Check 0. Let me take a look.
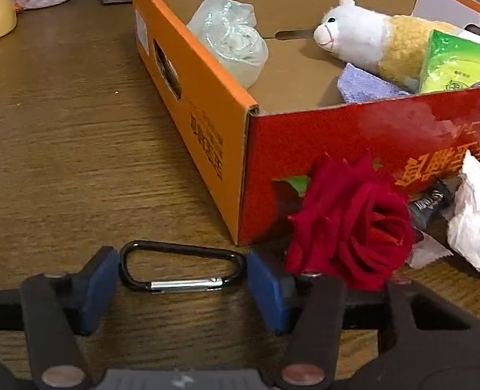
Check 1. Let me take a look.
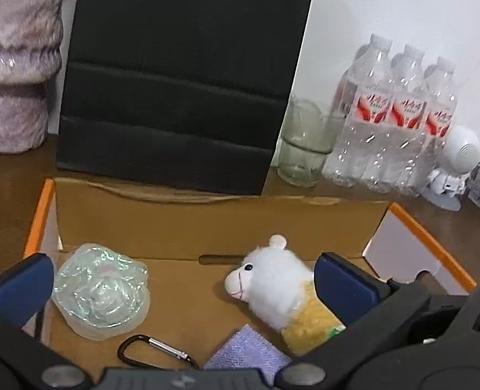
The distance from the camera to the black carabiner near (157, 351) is 26.9 centimetres.
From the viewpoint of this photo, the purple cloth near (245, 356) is 26.3 centimetres away.
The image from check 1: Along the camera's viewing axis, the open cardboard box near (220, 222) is 35.6 centimetres out.
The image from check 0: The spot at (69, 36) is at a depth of 35.8 centimetres.
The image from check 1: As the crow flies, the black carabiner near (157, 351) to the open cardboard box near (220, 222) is 12.9 centimetres.
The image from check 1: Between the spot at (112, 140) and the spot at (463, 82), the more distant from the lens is the spot at (463, 82).
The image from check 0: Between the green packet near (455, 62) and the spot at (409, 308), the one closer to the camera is the spot at (409, 308).
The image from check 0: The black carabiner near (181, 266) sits 17.5 centimetres from the camera.
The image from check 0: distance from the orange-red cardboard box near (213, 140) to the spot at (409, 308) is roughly 11.3 centimetres
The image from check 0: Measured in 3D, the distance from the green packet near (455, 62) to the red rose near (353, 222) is 17.3 centimetres.
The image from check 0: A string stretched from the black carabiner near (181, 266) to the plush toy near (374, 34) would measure 23.7 centimetres.
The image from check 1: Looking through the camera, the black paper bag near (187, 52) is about 42.3 centimetres away.
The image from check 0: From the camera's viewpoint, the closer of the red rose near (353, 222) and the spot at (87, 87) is the red rose near (353, 222).
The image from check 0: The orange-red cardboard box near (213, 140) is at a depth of 17.4 centimetres.
